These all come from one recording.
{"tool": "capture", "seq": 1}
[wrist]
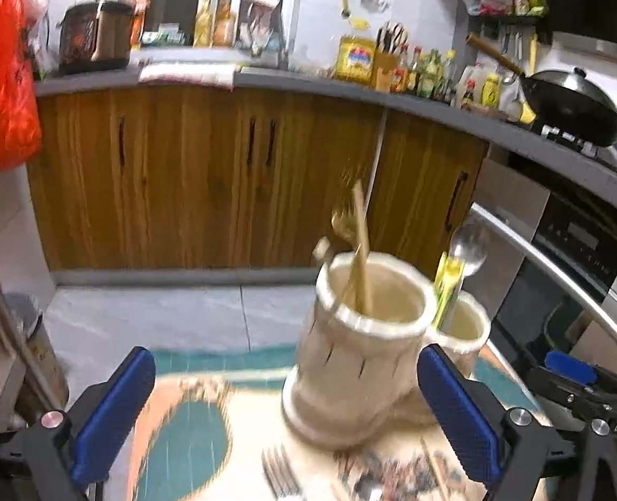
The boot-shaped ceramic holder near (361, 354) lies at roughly 0.195 m from the camera.
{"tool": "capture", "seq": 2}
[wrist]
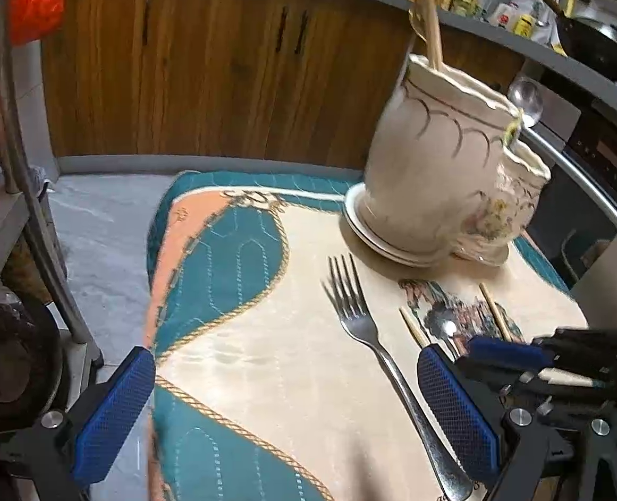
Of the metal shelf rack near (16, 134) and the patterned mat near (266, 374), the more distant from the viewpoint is the metal shelf rack.
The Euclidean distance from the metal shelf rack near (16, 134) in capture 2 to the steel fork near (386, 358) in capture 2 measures 0.418 m.
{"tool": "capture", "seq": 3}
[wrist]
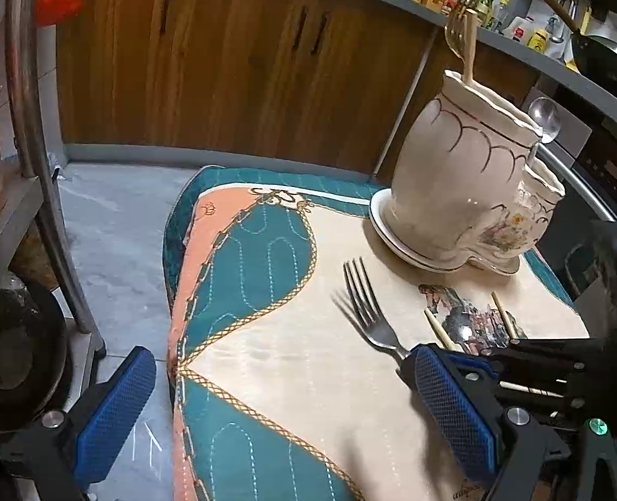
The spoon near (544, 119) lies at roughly 0.250 m from the camera.
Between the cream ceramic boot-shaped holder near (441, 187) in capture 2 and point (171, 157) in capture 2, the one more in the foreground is the cream ceramic boot-shaped holder near (441, 187) in capture 2.
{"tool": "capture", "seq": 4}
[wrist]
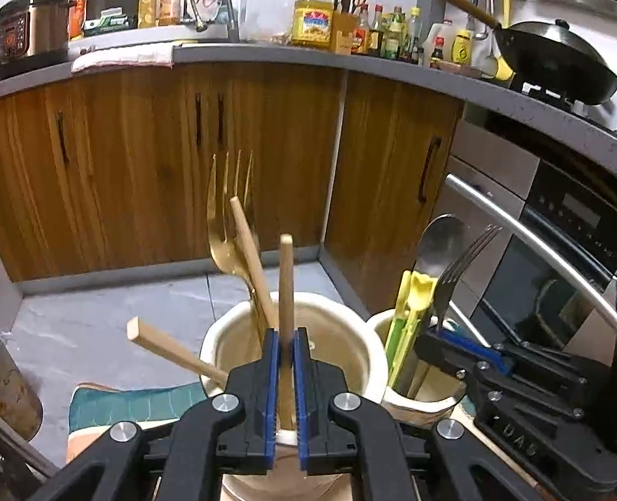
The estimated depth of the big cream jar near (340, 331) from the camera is 0.163 m.
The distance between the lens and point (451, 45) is 0.986 m.
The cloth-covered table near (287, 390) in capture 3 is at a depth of 0.162 m.
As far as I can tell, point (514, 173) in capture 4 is 0.451 m from the camera.
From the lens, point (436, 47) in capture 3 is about 0.866 m away.
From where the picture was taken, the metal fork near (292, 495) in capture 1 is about 0.208 m away.
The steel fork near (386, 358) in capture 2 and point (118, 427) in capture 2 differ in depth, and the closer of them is point (118, 427) in capture 2.
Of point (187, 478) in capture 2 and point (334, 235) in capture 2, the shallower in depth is point (187, 478) in capture 2.
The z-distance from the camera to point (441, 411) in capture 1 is 0.090 m.
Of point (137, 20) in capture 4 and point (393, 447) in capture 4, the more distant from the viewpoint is point (137, 20) in capture 4.
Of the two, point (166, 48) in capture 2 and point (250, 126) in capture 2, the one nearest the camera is point (166, 48) in capture 2.
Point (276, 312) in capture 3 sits 0.195 m from the camera.
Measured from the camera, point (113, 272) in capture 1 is 1.045 m away.
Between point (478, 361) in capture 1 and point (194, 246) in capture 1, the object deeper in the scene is point (194, 246) in capture 1.
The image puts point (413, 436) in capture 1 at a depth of 0.272 m.
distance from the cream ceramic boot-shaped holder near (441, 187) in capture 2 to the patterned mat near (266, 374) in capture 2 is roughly 0.156 m
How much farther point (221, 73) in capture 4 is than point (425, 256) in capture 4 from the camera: 0.562 m.
